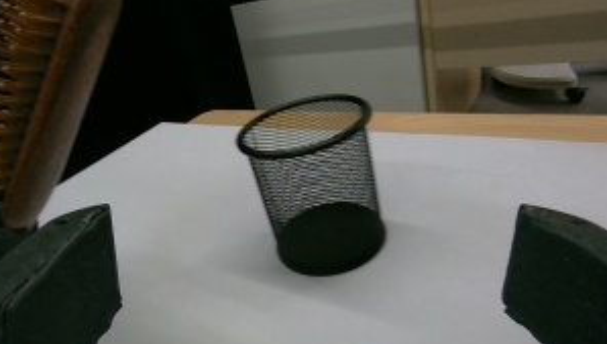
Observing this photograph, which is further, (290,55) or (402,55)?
(290,55)

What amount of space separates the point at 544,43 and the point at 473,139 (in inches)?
41.96

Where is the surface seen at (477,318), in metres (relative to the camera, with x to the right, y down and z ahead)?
(0.095, 0.081, 0.246)

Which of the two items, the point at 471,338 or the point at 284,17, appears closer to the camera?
the point at 471,338

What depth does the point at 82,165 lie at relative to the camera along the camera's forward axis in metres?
1.439

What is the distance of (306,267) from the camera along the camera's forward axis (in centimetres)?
30.4

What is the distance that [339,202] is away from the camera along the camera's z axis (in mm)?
281

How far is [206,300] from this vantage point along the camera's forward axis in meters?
0.303

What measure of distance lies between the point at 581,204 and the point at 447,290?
12.1cm

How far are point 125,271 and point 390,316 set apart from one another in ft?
0.725

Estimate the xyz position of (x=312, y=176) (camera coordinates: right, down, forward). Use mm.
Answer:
(5, 3, 268)

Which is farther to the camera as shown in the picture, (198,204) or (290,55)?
(290,55)

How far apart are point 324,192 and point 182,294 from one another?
0.133 metres

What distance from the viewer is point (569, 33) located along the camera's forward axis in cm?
125.7

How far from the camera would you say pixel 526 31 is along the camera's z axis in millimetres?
1305

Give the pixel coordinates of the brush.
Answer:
(47, 82)

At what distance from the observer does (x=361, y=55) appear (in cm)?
155.4

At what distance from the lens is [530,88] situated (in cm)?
190.5
